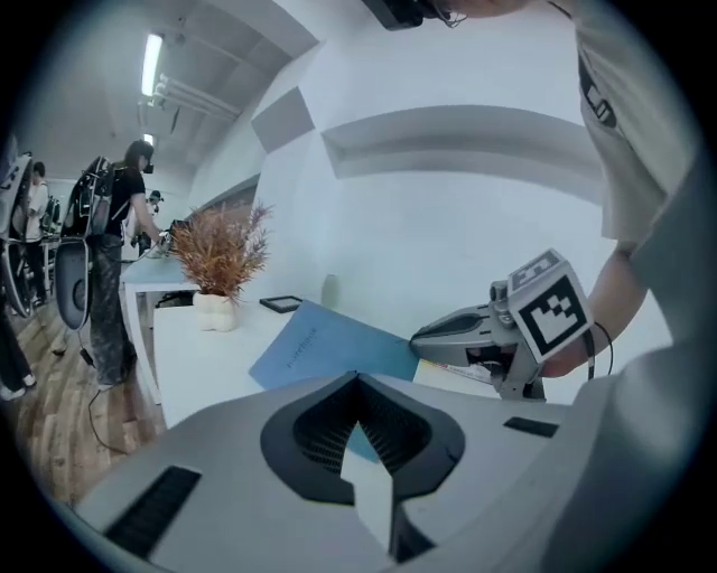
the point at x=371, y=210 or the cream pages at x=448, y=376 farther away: The point at x=371, y=210
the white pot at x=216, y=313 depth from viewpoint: 27.8 centimetres
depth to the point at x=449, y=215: 48.0 centimetres
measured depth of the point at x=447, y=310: 49.3 centimetres
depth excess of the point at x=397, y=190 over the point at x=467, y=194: 11.9 centimetres
